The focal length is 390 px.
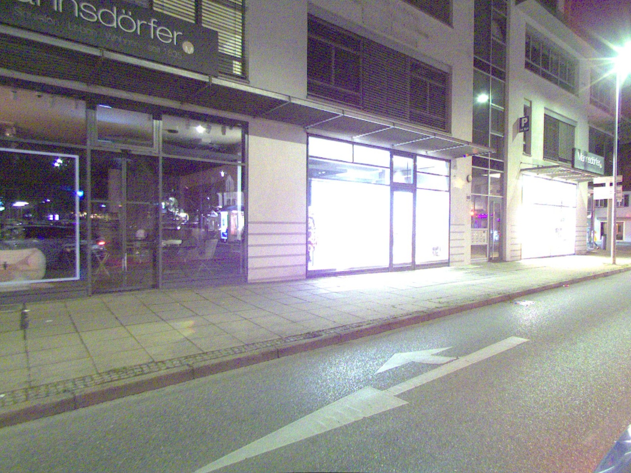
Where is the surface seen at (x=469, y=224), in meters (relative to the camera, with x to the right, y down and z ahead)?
(5.56, -0.41, 13.96)

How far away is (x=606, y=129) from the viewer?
873 inches

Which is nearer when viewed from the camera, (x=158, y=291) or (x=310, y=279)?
(x=158, y=291)

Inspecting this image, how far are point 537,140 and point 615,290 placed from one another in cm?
965

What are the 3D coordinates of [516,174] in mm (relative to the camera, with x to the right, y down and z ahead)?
(8329, -2448, 15919)

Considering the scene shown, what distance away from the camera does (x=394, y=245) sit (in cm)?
1285

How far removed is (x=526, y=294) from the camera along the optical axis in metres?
8.58

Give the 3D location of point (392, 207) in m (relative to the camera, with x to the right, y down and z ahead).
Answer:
(2.54, -0.92, 12.70)

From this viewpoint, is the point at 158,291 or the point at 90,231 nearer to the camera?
the point at 90,231

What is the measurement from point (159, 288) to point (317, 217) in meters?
4.29

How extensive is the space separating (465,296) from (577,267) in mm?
8259

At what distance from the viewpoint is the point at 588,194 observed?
68.1 ft

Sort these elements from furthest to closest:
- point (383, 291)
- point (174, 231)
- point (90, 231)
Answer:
point (174, 231)
point (383, 291)
point (90, 231)

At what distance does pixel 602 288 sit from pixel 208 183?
11.5 metres

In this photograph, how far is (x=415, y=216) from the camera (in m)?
12.2

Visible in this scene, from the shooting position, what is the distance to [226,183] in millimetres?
11737

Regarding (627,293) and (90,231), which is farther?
(627,293)

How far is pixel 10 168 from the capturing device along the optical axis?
52.9ft

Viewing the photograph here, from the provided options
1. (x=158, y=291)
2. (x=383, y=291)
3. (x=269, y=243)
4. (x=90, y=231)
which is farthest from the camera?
(x=269, y=243)

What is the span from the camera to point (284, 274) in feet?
30.6

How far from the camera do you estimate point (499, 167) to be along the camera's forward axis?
1526cm

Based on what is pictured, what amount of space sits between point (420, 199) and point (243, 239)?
23.9 feet

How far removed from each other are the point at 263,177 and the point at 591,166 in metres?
15.3
